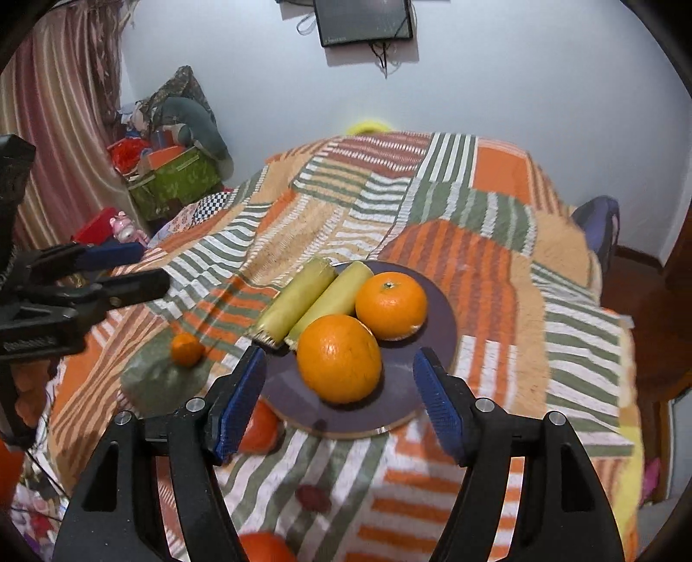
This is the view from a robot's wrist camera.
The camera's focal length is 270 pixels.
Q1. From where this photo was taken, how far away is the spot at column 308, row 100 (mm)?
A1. 1061 millimetres

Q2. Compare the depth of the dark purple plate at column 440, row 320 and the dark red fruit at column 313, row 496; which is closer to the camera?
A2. the dark red fruit

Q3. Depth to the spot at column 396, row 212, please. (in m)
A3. 0.392 metres

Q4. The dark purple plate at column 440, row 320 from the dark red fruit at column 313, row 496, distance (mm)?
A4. 178 millimetres

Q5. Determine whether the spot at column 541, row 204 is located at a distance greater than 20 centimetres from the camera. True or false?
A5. true

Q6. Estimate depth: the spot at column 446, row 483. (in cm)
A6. 14.1 centimetres

